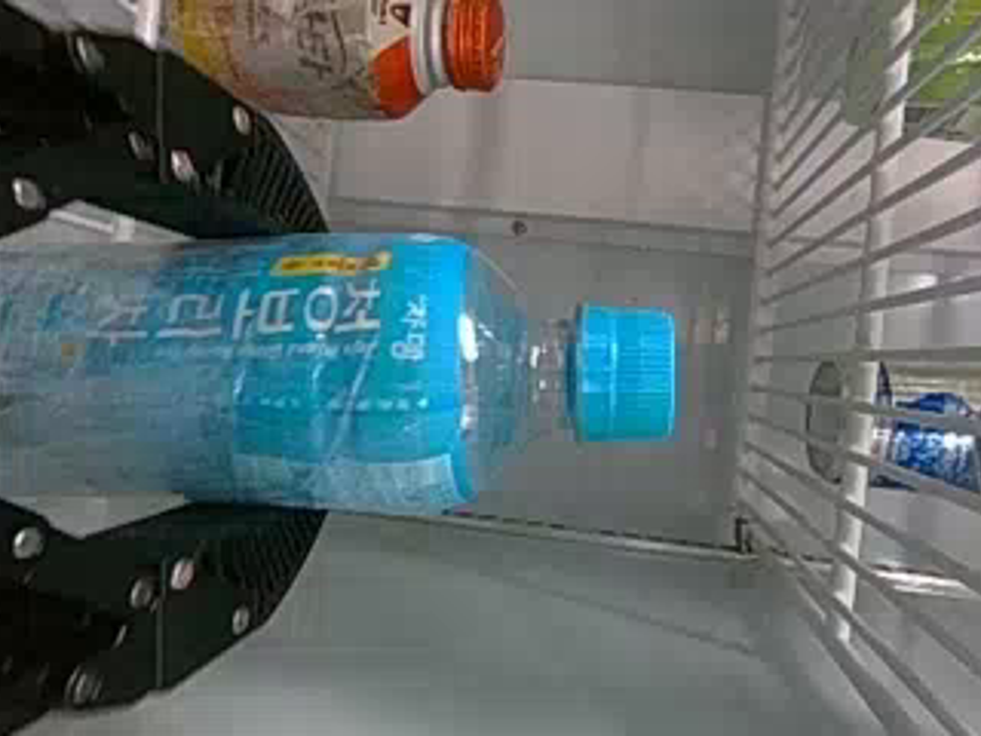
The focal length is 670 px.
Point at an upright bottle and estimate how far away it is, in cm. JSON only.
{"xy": [366, 381], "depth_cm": 13.7}
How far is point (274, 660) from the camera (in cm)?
20.4
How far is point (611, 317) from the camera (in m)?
0.156
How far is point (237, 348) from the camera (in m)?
0.141
